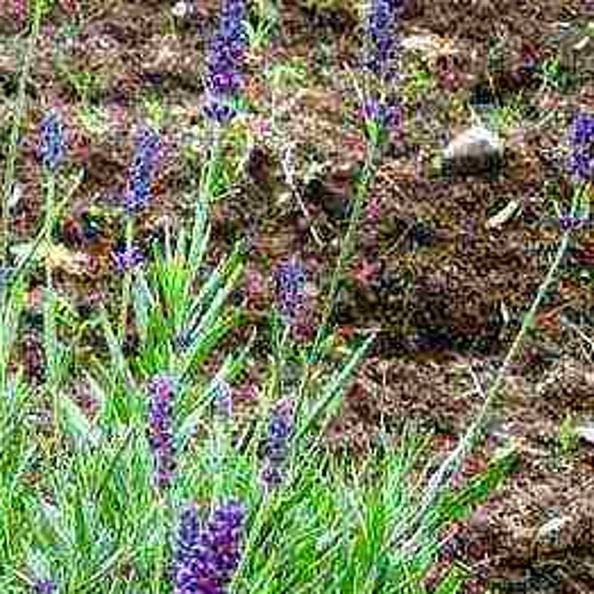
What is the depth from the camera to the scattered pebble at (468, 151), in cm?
439.1
